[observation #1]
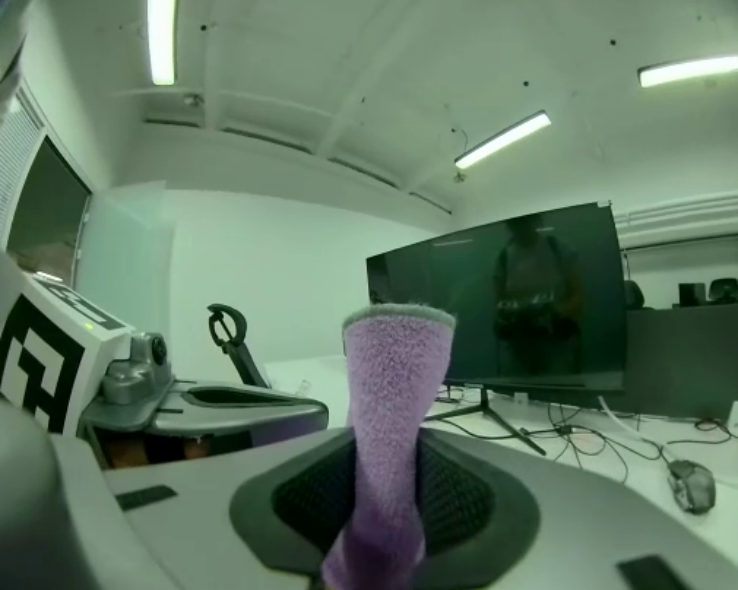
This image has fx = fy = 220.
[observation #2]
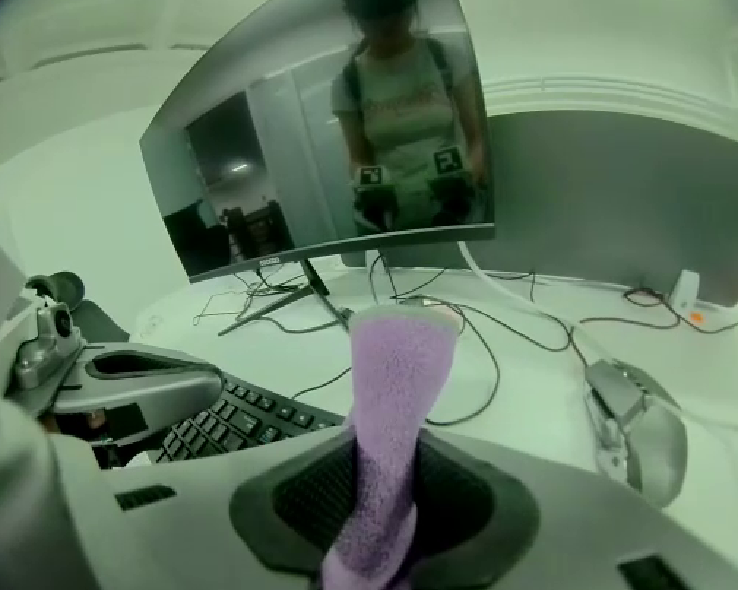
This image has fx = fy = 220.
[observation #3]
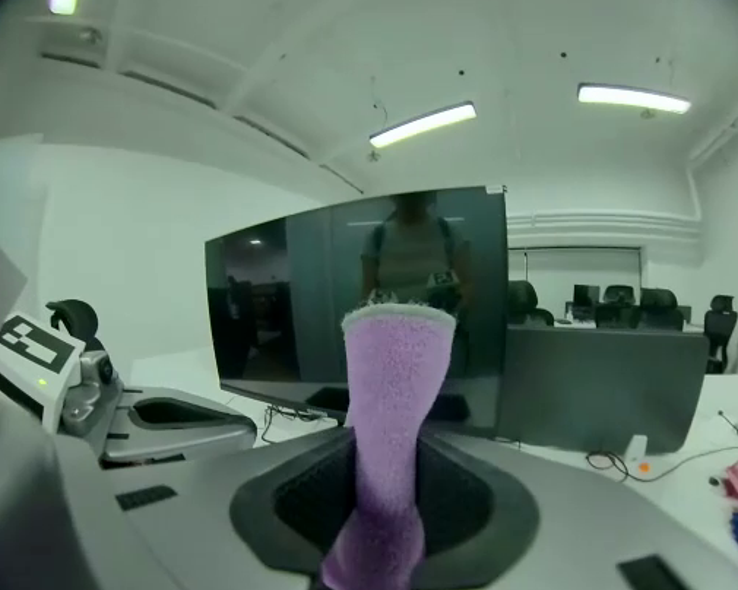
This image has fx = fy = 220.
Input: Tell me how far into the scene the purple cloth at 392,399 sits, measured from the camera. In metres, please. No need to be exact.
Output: Approximately 0.09 m.
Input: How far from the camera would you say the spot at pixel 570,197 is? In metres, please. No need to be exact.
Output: Roughly 2.14 m.
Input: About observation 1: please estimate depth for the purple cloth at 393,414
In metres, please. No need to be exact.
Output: The camera is 0.08 m from the purple cloth at 393,414.
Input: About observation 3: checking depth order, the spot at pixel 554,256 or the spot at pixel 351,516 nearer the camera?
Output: Looks like the spot at pixel 351,516.
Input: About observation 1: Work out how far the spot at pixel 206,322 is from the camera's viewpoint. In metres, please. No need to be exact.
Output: It's 1.89 m away.
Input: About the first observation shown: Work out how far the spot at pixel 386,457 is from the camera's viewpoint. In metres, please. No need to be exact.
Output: Close to 0.08 m.
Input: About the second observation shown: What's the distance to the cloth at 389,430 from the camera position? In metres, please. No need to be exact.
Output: Approximately 0.08 m.
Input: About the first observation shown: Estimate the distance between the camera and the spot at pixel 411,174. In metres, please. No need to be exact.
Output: 3.48 m or so.
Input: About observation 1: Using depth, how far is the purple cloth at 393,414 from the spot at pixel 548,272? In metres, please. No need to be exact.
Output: About 0.43 m.
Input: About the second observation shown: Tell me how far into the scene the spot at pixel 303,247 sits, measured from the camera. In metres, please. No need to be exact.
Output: I'd estimate 0.30 m.
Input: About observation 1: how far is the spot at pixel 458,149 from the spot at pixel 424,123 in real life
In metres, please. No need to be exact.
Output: Best guess: 0.68 m.
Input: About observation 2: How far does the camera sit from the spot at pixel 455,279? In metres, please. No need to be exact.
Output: 0.36 m.
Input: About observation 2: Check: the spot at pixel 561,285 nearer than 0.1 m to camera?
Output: no
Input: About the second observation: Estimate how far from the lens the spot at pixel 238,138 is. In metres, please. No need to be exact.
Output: 0.25 m or so.
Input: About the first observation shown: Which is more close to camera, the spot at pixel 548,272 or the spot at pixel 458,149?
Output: That's the spot at pixel 548,272.
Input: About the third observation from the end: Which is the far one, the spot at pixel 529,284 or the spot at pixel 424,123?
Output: The spot at pixel 424,123 is the more distant one.
